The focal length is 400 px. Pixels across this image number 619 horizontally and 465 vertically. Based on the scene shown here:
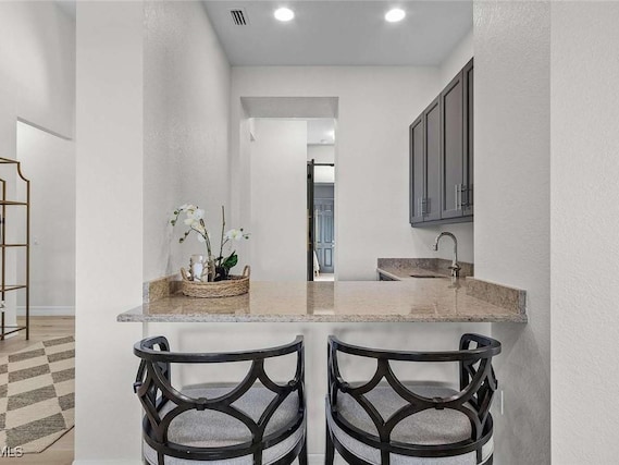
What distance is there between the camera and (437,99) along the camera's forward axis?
2955 millimetres

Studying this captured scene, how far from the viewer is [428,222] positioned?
328 cm

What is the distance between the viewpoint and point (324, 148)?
786 centimetres

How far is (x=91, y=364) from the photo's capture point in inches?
67.9

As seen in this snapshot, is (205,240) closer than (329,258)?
Yes

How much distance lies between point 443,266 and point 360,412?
105 inches

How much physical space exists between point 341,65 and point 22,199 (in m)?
4.39

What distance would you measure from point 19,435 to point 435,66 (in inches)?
165

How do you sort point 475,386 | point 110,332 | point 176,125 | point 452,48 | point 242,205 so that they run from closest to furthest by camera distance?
1. point 475,386
2. point 110,332
3. point 176,125
4. point 452,48
5. point 242,205

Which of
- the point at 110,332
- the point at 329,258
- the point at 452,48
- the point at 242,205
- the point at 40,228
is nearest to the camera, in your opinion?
the point at 110,332

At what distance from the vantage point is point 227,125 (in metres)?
3.69

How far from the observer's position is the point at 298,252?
18.3ft

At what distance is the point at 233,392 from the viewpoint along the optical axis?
1059mm

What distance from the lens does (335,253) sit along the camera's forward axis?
4019 mm

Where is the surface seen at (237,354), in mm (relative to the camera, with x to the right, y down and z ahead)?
(-184, 312, 1017)

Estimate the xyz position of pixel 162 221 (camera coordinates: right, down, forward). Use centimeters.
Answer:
(-72, -5, 193)

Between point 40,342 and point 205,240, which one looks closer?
point 205,240

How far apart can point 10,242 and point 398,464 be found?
179 inches

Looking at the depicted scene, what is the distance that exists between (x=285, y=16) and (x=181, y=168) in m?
1.50

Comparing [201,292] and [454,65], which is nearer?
[201,292]

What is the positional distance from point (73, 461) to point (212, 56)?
8.95 ft

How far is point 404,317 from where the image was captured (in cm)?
140

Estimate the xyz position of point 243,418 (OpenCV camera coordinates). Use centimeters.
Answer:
(-18, 50, 106)
